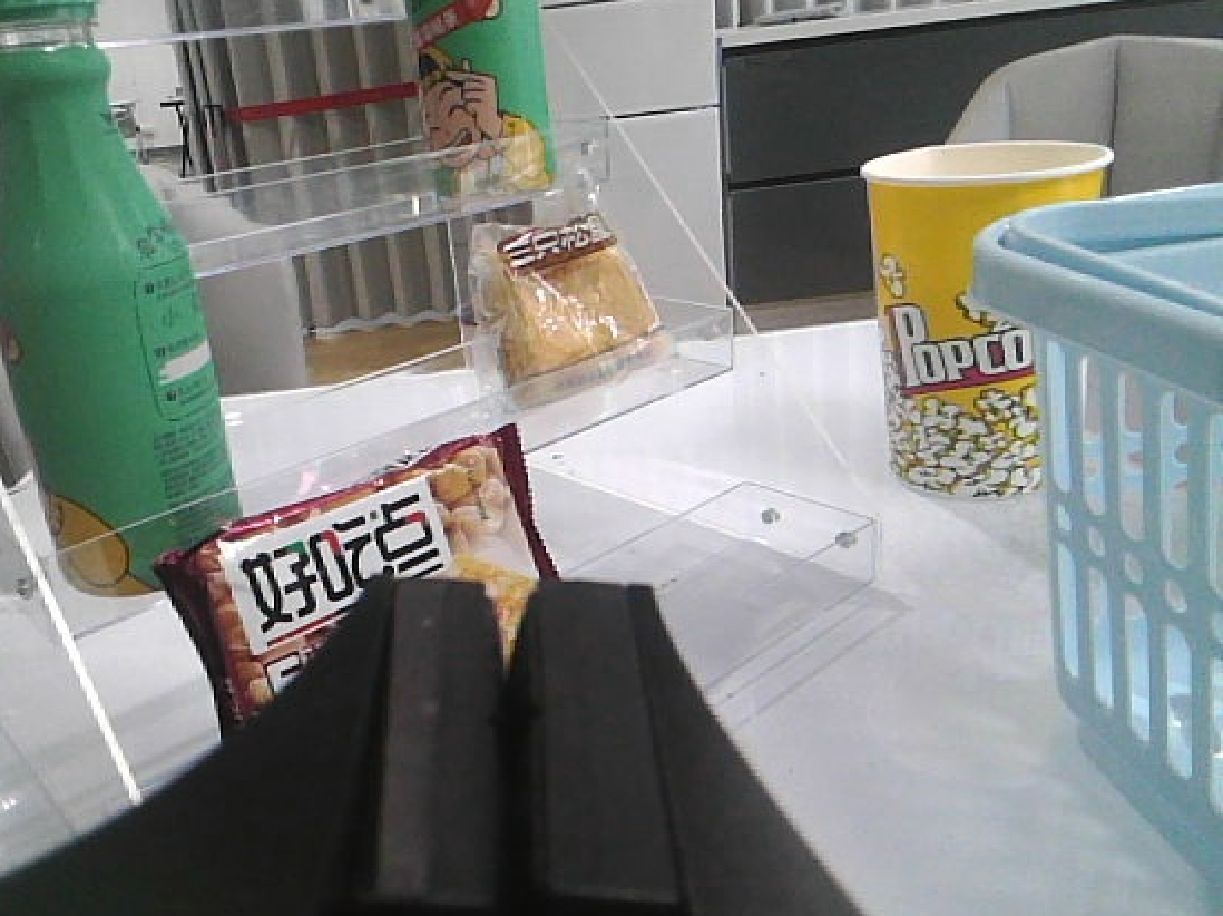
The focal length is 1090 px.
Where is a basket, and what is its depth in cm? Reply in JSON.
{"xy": [1112, 281], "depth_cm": 31.7}
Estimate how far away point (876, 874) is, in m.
0.370
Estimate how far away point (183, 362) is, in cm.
36.0
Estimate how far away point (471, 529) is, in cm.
40.7
